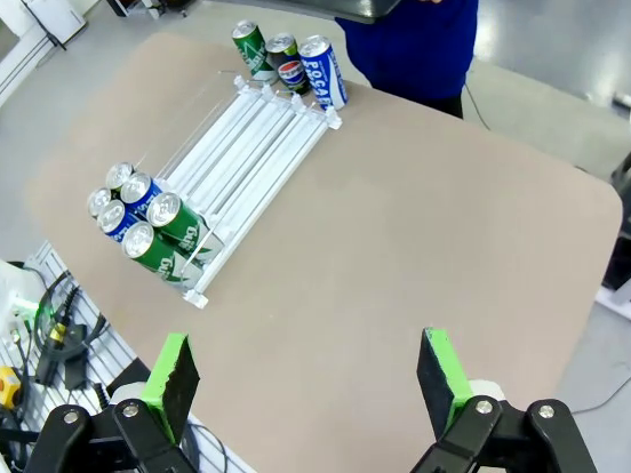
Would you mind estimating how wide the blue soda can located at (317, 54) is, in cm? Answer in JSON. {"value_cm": 5.0}
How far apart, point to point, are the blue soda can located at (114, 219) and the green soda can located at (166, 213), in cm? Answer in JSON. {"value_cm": 9.2}
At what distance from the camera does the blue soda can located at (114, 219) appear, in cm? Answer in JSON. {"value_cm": 53.7}
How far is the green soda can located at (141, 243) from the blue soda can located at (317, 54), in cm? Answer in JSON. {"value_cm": 37.7}
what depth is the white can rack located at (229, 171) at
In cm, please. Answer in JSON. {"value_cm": 70.2}
